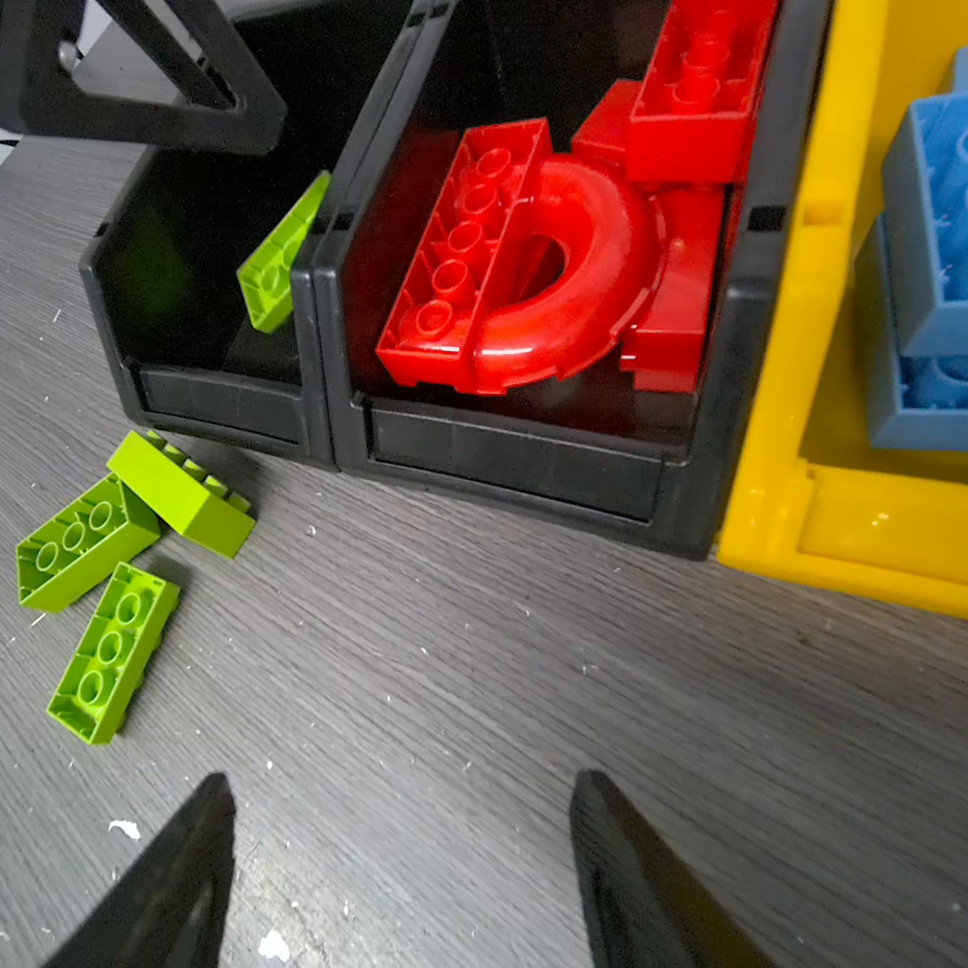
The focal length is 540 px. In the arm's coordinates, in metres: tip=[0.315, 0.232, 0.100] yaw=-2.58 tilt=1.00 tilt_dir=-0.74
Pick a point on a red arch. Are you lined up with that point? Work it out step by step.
Red arch: at (579, 276)
Spot straight below the gripper: (512, 793)
Error right in the image ~ 0.045 m
Error up in the image ~ 0.134 m
Image right, in the arm's axes = (cos(yaw), sin(yaw)) = (cos(-2.58), sin(-2.58)) = (-0.846, -0.533)
Image up, in the arm's axes = (-sin(yaw), cos(yaw)) = (0.533, -0.846)
Move = error right * image right + error up * image up = 0.045 * (-0.846, -0.533) + 0.134 * (0.533, -0.846) = (0.033, -0.137) m
Target = tip + move = (0.315, 0.232) + (0.033, -0.137) = (0.348, 0.095) m
Length of the move = sqrt(0.033**2 + (-0.137)**2) = 0.141 m
Lined up (within 0.02 m)? 0.141 >= 0.02, so no
